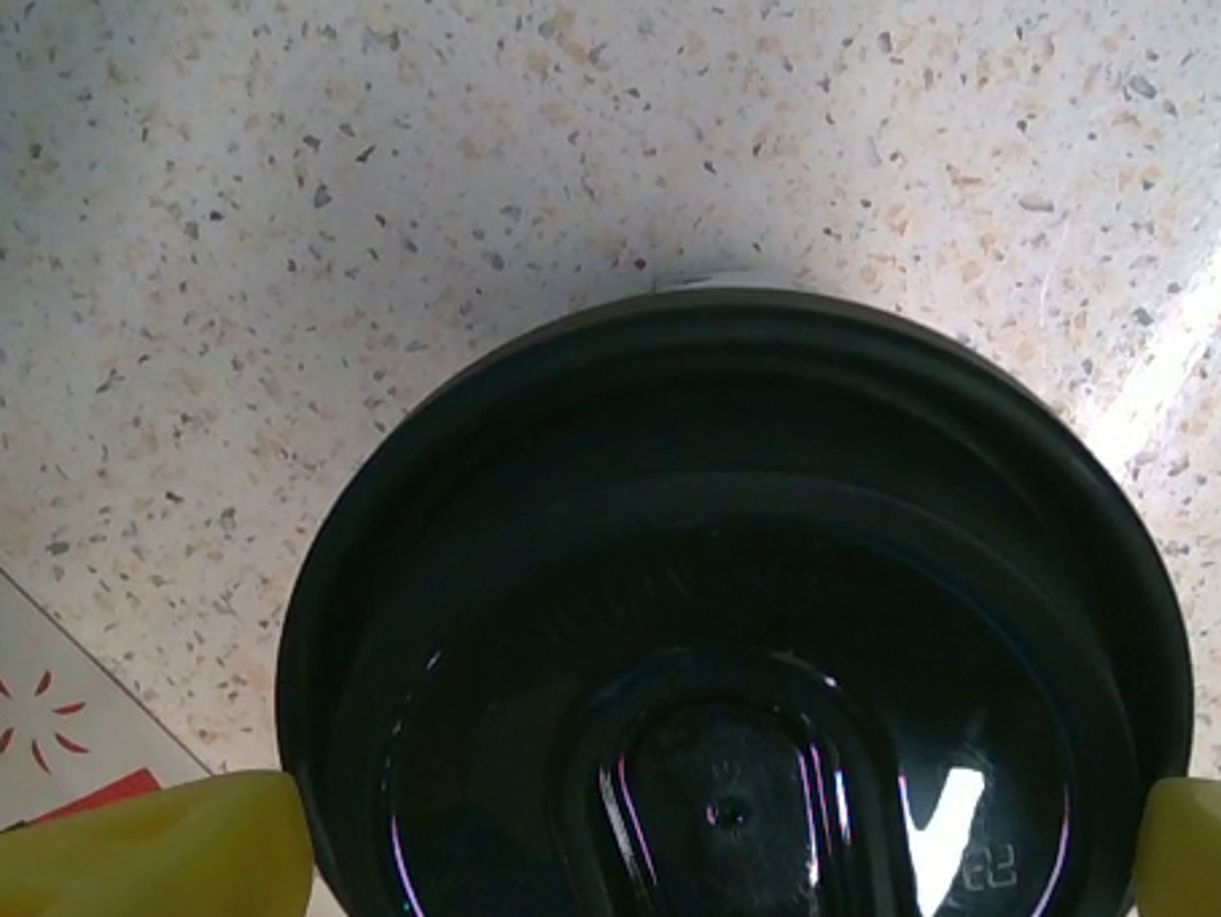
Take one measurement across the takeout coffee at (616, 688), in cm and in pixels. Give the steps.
True size ≈ 8.4 cm
Edges: (278, 688), (1192, 688)
Size in pixels = 1192 − 278 = 914 px
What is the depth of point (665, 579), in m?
0.084
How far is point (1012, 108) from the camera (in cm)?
18.6
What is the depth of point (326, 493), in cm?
21.4
